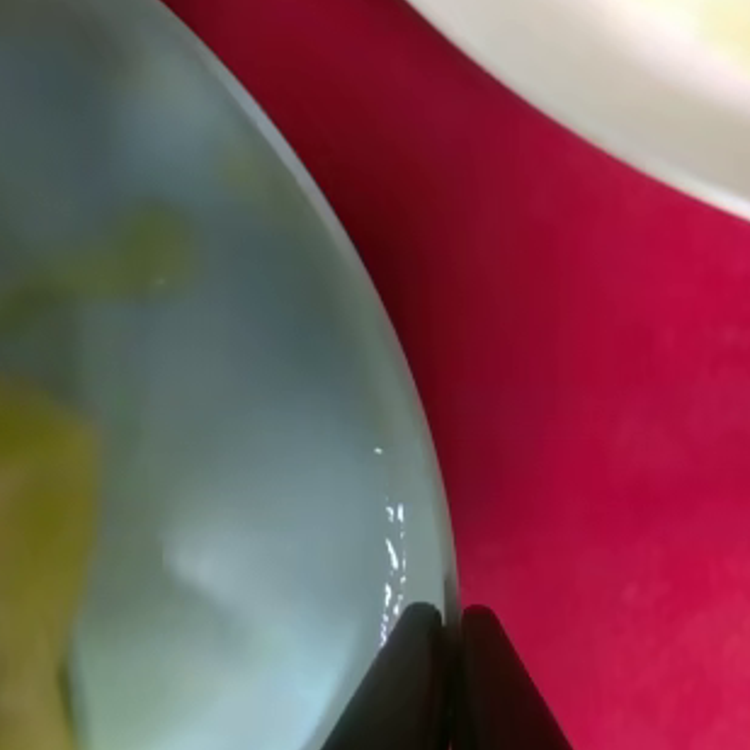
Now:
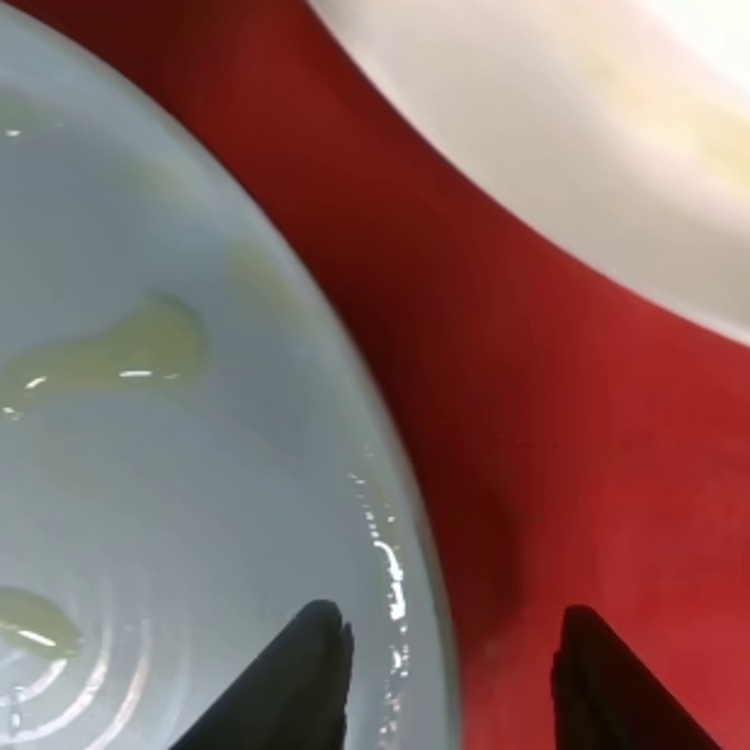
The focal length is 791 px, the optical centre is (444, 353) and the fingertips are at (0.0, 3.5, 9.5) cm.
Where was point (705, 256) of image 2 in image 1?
[705, 132]
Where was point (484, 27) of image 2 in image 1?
out of view
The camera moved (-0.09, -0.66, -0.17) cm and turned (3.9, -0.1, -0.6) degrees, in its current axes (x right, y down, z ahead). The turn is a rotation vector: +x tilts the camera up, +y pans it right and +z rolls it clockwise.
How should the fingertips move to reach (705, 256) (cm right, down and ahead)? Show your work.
Same point in image 1: (705, 132)
Lens distortion: small
Without the rotation = (705, 132) rotated by (-3.9, 0.1, 0.6) degrees = (704, 192)
Disparity in y = 192 - 256 = -64 px
Pixels from centre = 192 - 353 = -161 px
Depth = (focal length * move down - pixels from centre * move ahead) / disparity = (791 * (-0.66) - (-161) * (-0.17)) / (-64) = (-522.06 - 27.37) / (-64) = -549.43 / (-64) = 8.6 cm
Right of the camera = (x - centre x) * depth / focal length = (705 - 444) * 8.6 / 791 = 2.8 cm
Down from the camera = (y - centre y) * depth / focal length = (256 - 353) * 8.6 / 791 = -1.1 cm
Offset = (right, down, depth) - fingertips = (2.8, -1.1, 8.6) - (0.0, 3.5, 9.5) = (2.8, -4.6, -0.9) cm
Between the fingers? no
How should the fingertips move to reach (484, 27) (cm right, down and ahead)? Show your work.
Same point in image 1: out of view, so can't triangulate
Estimated depth: about 8.8 cm
Right of the camera = (x - centre x) * depth / focal length = (484 - 444) * 8.8 / 791 = 0.4 cm
Down from the camera = (y - centre y) * depth / focal length = (27 - 353) * 8.8 / 791 = -3.6 cm
Offset = (right, down, depth) - fingertips = (0.4, -3.6, 8.8) - (0.0, 3.5, 9.5) = (0.4, -7.1, -0.7) cm
Between the fingers? no
